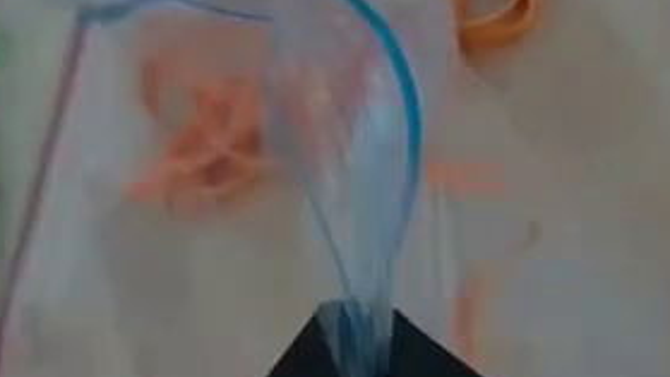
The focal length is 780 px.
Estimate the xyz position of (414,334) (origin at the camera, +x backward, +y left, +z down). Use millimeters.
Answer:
(-88, -9, 17)

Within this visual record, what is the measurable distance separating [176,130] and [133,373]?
10.1cm

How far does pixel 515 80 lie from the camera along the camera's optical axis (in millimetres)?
267

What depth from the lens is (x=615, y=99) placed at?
0.252m

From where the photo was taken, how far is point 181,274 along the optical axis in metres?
0.311

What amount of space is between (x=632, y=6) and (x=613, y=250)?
7.9 cm

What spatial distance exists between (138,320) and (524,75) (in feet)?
0.585

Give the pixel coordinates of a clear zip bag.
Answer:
(202,121)

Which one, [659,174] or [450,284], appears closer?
[659,174]

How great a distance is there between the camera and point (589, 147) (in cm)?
25.4

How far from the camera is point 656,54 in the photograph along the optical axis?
25.0 cm

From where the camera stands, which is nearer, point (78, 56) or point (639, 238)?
point (639, 238)

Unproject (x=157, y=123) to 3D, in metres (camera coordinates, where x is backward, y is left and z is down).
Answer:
(-0.326, 0.075, -0.027)

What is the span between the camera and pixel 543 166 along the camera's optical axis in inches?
10.17

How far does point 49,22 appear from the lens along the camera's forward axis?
0.366 m

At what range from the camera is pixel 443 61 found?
0.274 m

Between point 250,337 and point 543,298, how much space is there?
10.8cm

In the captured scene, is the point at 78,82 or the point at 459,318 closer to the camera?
the point at 459,318
